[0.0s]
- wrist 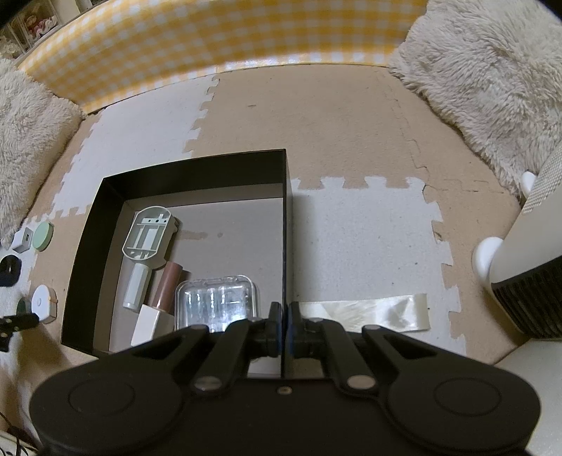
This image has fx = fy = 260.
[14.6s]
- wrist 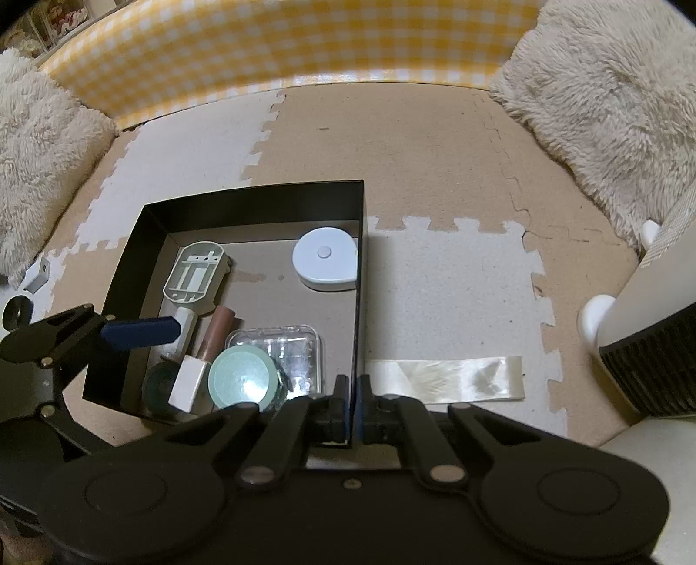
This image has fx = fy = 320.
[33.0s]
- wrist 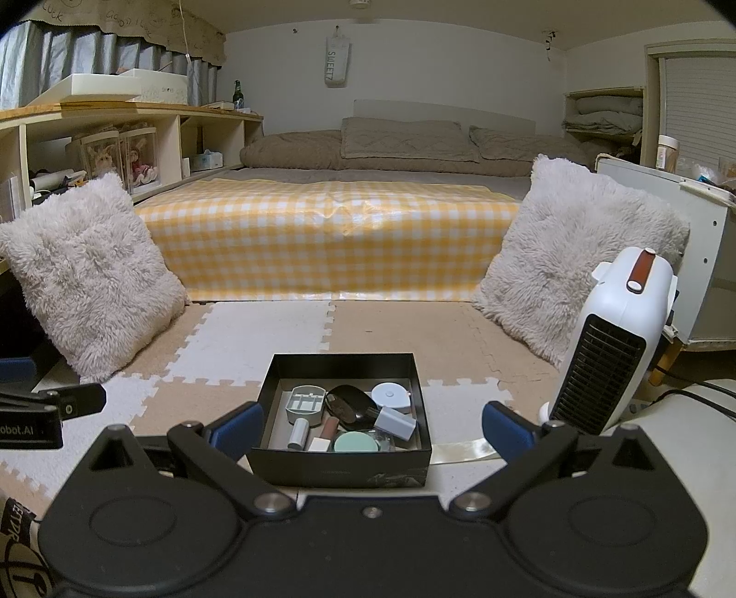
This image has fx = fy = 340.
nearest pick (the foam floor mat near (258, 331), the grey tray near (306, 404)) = the grey tray
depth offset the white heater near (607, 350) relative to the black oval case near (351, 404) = -14.9 cm
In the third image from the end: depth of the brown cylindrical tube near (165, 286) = 21.5 cm
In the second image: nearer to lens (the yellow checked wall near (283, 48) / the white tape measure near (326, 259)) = the white tape measure
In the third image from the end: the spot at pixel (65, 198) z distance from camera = 32.4 cm
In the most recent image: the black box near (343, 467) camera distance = 33.5 cm
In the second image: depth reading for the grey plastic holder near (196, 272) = 25.8 cm
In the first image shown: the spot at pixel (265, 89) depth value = 36.4 cm
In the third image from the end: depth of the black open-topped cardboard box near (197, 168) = 22.5 cm
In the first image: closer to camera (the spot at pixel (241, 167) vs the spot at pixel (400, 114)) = the spot at pixel (241, 167)
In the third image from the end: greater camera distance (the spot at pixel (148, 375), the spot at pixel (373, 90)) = the spot at pixel (373, 90)
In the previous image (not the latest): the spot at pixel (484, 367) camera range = 21.7 cm
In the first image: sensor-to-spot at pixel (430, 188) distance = 25.8 cm
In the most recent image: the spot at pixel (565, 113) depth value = 175.9 cm
